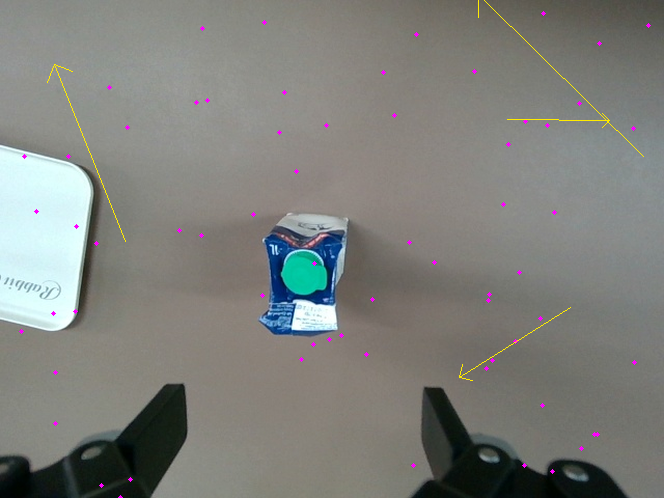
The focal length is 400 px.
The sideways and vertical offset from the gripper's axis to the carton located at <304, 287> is 1.0 cm to the left and 1.8 cm up.
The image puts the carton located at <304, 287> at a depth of 29.3 cm.
